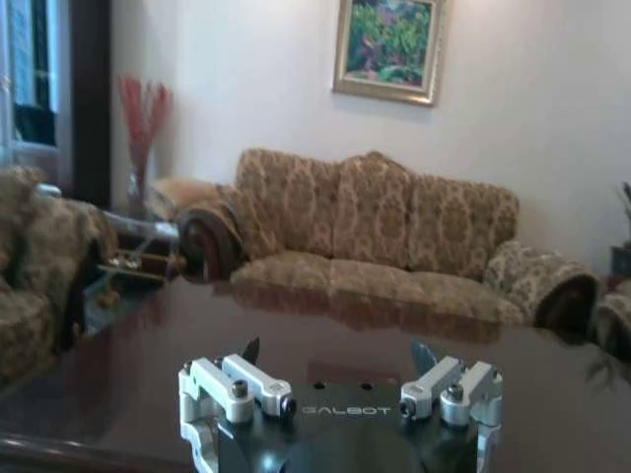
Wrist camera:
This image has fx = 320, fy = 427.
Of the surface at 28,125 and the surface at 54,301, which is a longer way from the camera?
The surface at 28,125
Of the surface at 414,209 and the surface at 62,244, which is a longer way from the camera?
The surface at 414,209
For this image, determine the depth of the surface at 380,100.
About 2.57 metres
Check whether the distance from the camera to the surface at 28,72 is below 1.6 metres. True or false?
False
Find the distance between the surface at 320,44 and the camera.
About 2.55 metres
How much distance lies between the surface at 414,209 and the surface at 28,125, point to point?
About 2.89 metres
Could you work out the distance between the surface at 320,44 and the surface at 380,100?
About 0.57 metres
